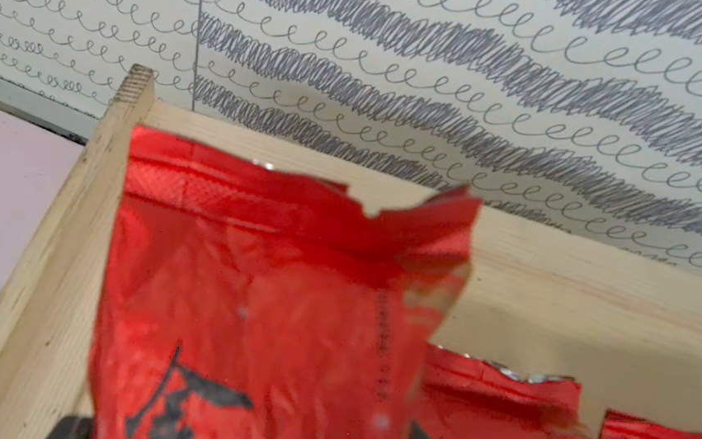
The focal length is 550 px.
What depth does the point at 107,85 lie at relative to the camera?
417mm

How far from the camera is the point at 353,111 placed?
379mm

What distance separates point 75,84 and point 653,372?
419mm

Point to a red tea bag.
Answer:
(258, 325)

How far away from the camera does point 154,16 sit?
350mm

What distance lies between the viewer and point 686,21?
286 millimetres

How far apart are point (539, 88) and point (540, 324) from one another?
16.6 centimetres

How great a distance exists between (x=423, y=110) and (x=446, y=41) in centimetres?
5.2

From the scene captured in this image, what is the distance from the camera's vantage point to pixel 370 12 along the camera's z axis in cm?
31.4

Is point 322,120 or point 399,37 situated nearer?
point 399,37

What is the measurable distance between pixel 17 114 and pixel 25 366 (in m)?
0.37

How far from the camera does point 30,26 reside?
387mm

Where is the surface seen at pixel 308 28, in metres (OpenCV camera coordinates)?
(-0.026, -0.110, 0.332)

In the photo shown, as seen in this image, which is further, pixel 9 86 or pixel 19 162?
pixel 9 86

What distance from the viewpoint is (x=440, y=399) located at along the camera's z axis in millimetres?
163

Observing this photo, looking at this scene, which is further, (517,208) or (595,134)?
(517,208)

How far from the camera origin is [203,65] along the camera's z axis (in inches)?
14.74

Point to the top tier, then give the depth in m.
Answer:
(25, 368), 0.144 m

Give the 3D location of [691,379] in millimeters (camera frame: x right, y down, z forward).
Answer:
(102, 44, 210)
